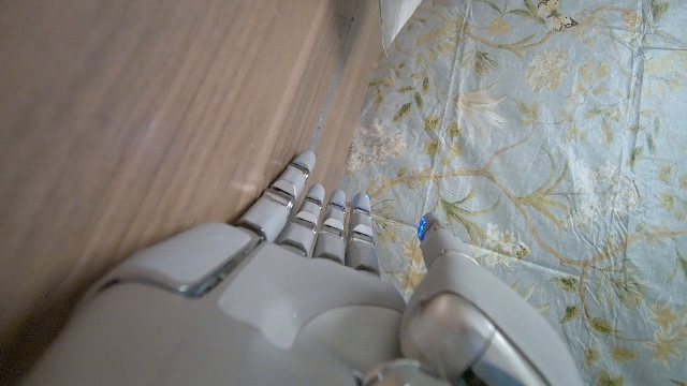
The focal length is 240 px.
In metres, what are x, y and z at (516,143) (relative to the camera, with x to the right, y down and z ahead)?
(0.325, -0.103, 0.458)

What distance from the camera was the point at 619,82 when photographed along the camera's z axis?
0.459 m

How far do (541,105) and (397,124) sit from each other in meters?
0.274

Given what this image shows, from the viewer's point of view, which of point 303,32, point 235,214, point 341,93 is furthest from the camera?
point 341,93

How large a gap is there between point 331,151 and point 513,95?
1.324 feet

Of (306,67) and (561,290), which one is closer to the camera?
(306,67)

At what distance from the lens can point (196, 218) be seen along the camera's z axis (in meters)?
0.091

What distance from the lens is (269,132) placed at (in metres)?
0.131

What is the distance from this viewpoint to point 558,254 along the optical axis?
0.435m

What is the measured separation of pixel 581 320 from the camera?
426 mm

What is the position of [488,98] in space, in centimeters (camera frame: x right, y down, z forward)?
(28.2, -19.0, 47.7)

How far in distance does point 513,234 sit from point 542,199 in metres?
0.080

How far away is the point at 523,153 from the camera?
0.455 metres

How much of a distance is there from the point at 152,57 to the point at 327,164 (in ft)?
0.847

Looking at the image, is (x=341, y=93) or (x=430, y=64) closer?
(x=341, y=93)

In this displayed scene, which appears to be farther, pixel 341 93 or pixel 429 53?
pixel 429 53

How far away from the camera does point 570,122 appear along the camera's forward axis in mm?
454

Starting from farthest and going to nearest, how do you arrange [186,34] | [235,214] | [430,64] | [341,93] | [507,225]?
[430,64], [507,225], [341,93], [235,214], [186,34]

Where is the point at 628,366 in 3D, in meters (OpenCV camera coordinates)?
(0.489, 0.266, 0.416)

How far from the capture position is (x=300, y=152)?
18.9cm

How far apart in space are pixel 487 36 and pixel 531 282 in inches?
18.27

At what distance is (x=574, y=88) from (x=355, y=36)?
18.28 inches

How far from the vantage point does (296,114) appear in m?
0.161
